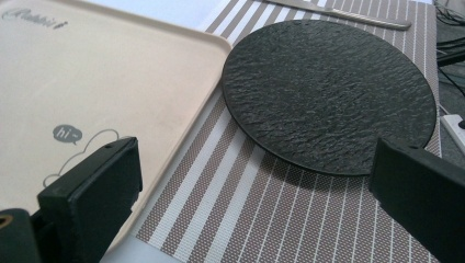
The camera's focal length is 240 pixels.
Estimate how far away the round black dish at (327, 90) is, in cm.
22.7
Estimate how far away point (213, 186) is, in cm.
20.6
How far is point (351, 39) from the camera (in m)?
0.283
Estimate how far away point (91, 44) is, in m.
0.306
